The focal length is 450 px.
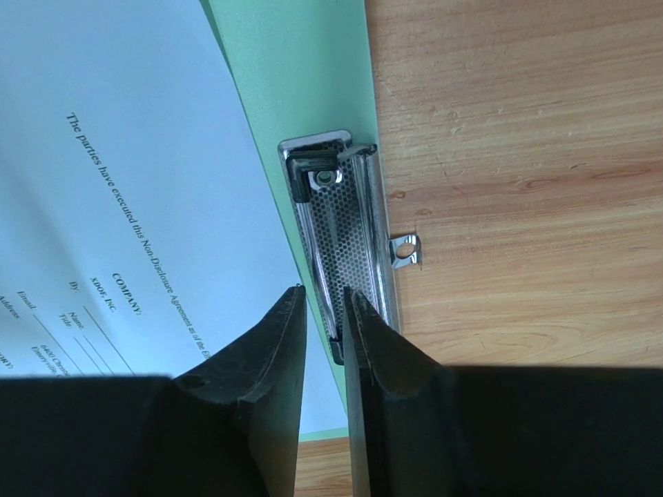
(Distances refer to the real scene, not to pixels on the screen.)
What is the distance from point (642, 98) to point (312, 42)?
0.099 meters

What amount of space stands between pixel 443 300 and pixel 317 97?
95 millimetres

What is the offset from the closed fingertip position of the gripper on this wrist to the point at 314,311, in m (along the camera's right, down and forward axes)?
(-0.004, 0.008, 0.028)

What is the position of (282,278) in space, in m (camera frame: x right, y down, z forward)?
(-0.019, 0.011, 0.167)

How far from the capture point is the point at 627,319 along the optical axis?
0.188 m

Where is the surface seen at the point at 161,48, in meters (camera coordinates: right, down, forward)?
(-0.046, -0.054, 0.119)

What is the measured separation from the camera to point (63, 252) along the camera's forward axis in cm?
15.6

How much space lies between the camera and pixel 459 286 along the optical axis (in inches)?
6.84

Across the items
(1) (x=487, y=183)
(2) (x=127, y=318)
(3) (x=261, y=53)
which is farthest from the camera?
(2) (x=127, y=318)

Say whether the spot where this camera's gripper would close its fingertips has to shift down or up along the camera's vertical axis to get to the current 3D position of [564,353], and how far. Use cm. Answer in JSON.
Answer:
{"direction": "down", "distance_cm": 3.0}

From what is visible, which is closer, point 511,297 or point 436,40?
point 436,40

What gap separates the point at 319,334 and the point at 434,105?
101 millimetres

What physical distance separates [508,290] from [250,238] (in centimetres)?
10.2

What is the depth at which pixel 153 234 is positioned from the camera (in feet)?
0.504

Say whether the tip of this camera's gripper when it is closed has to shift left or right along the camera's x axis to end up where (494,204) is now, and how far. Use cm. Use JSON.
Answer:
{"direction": "right", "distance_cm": 5.9}

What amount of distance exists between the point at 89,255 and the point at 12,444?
0.468 feet

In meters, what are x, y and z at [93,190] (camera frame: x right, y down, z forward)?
(-0.077, -0.019, 0.143)

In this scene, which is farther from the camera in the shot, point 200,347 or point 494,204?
point 200,347

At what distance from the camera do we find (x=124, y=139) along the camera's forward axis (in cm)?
13.3

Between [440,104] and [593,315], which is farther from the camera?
[593,315]

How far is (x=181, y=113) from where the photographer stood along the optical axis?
0.129 metres

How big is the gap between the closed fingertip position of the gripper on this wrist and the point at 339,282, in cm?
1.2

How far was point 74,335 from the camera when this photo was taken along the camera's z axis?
0.594 feet

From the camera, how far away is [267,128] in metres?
0.133

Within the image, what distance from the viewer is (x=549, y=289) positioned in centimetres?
17.6

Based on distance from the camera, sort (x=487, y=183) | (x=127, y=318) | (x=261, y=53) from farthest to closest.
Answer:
(x=127, y=318), (x=487, y=183), (x=261, y=53)

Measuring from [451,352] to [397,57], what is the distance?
12.8 centimetres
